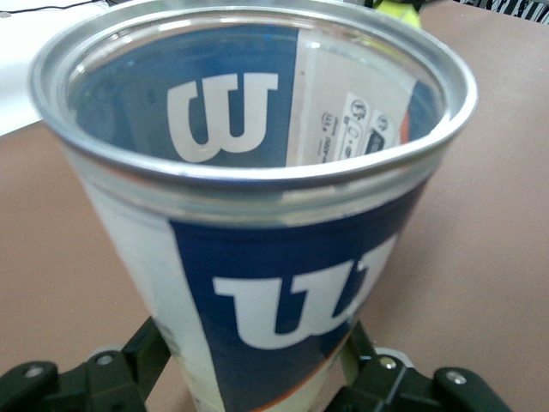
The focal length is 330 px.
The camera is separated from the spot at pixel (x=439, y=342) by 242 mm.
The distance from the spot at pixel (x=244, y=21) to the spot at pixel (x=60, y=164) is 313 mm.
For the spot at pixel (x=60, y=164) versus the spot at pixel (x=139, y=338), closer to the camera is the spot at pixel (x=139, y=338).
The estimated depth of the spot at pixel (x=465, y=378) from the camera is 99 mm.
